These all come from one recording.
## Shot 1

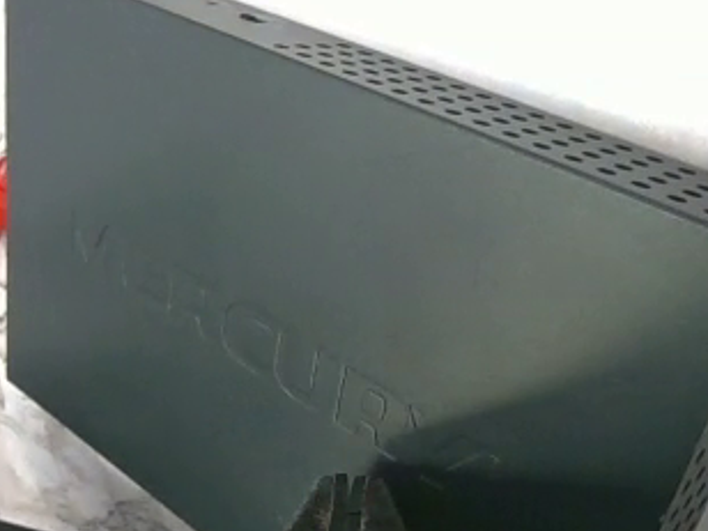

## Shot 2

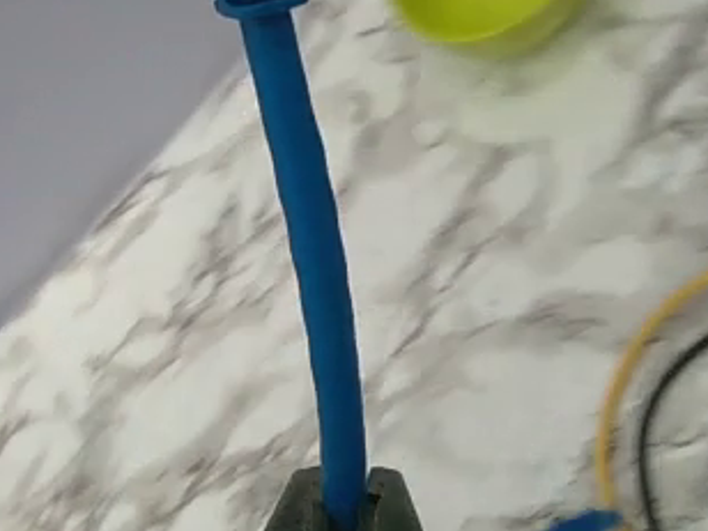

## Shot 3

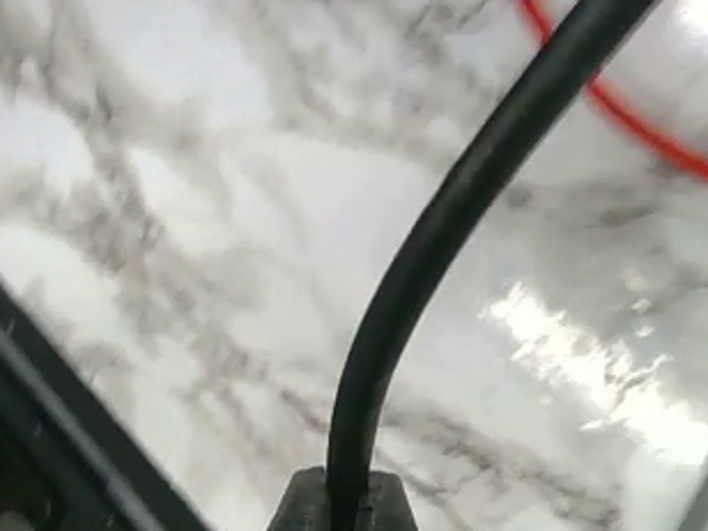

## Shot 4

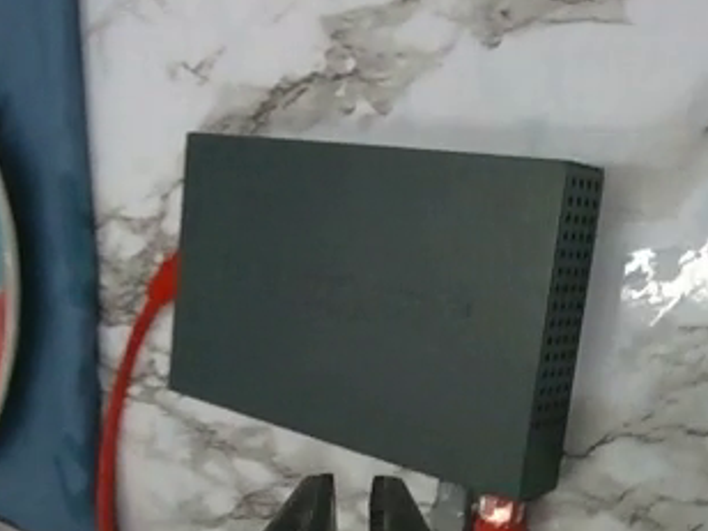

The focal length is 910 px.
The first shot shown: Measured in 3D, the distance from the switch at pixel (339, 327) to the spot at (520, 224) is 1.5 in.
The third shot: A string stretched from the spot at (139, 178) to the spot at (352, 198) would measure 4.1 in.
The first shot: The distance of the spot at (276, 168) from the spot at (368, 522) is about 2.4 in.
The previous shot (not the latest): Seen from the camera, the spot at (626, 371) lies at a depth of 9.6 in.
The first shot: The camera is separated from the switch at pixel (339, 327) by 5.8 in.
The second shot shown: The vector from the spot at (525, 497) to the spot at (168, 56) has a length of 13.8 in.
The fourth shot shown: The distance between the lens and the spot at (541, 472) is 10.4 in.
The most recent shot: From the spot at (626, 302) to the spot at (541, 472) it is 2.2 in.
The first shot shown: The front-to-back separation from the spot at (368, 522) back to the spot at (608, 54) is 0.8 in.
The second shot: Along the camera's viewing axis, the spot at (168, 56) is 23.1 in out.
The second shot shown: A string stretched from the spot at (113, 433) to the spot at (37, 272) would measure 5.7 in.
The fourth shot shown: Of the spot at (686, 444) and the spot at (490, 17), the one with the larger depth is the spot at (490, 17).
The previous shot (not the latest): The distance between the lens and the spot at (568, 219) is 10.1 in.
